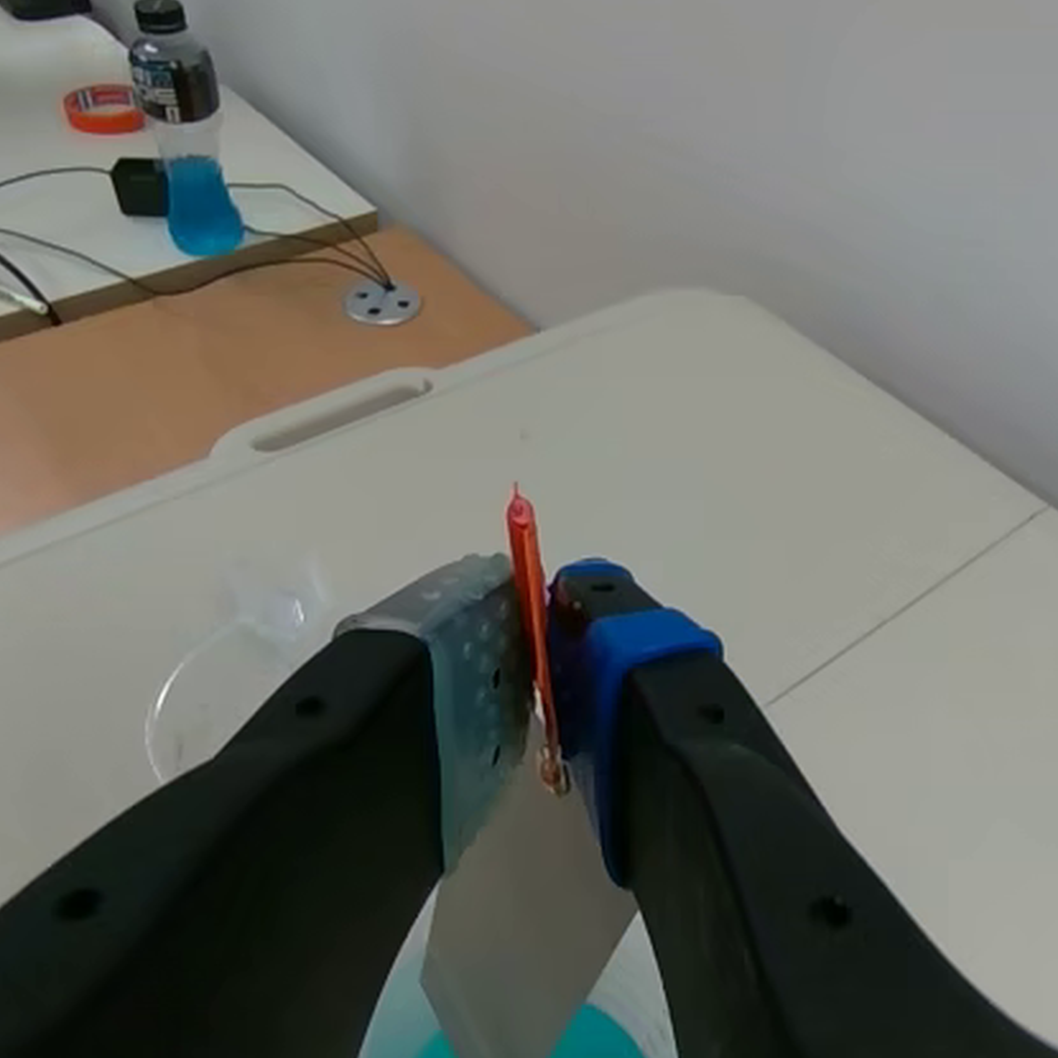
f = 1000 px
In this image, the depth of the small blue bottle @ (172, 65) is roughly 85.4 cm.
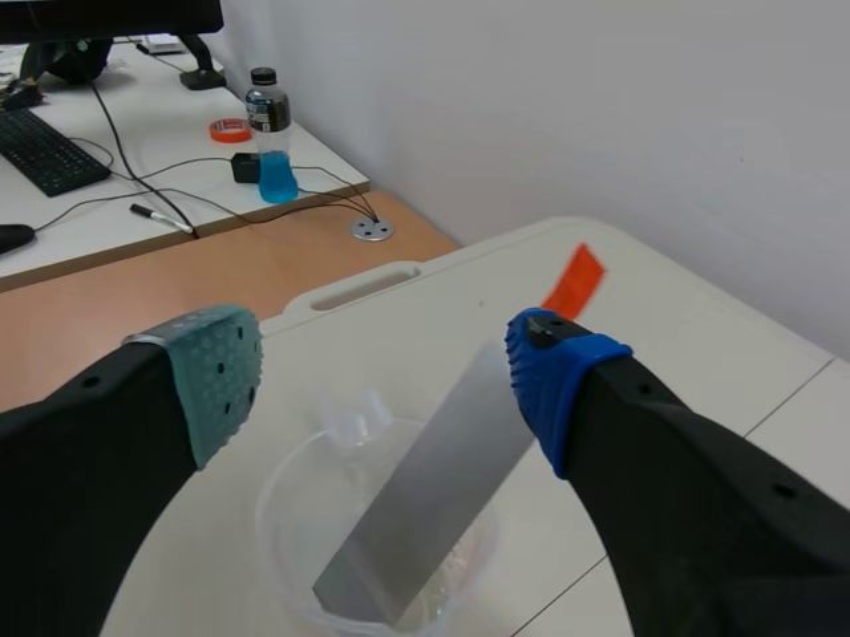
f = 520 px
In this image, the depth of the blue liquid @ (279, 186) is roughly 94.2 cm.
